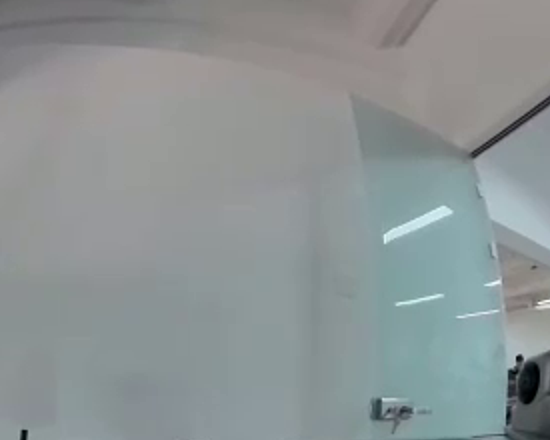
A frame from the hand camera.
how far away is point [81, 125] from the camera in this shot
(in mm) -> 1059 millimetres
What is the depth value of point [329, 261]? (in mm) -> 1204 millimetres
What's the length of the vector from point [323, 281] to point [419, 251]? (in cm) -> 56.2 centimetres
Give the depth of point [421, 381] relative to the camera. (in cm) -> 116.6 centimetres
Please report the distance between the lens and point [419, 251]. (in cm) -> 142.0 centimetres
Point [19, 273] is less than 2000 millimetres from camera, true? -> Yep
